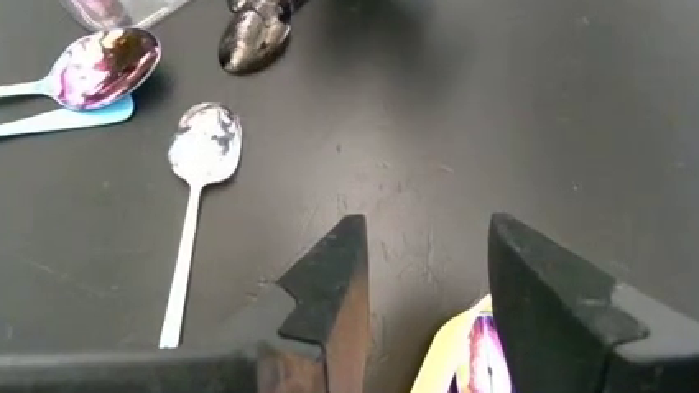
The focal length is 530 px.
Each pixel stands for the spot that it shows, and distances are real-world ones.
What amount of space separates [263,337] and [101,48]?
0.281 metres

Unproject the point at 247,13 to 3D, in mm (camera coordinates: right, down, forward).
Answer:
(-62, -112, 324)

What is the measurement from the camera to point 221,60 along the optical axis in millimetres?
322

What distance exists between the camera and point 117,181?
0.300m

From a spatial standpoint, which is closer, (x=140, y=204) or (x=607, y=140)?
(x=140, y=204)

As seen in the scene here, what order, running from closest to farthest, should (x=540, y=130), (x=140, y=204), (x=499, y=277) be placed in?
(x=499, y=277), (x=140, y=204), (x=540, y=130)

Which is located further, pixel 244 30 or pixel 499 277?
pixel 244 30

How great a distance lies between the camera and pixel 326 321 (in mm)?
67

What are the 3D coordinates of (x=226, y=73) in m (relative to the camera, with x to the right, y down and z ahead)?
(-0.074, -0.074, 0.322)

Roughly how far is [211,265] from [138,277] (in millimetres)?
37

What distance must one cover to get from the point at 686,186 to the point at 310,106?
0.850ft

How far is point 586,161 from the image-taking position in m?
0.344

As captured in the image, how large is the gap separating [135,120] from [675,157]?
1.145 ft

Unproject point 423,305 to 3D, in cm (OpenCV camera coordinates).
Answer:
(4.3, 6.2, 31.0)

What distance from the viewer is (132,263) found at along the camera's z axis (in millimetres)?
292

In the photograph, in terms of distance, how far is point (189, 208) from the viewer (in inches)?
11.83

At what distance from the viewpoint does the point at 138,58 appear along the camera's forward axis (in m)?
0.295

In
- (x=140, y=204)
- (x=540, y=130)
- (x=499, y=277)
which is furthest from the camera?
(x=540, y=130)

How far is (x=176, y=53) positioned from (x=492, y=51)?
203 millimetres

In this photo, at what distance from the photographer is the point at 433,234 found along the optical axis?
1.047 feet

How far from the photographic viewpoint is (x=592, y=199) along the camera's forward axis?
34.0cm

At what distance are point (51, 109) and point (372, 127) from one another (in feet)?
0.600
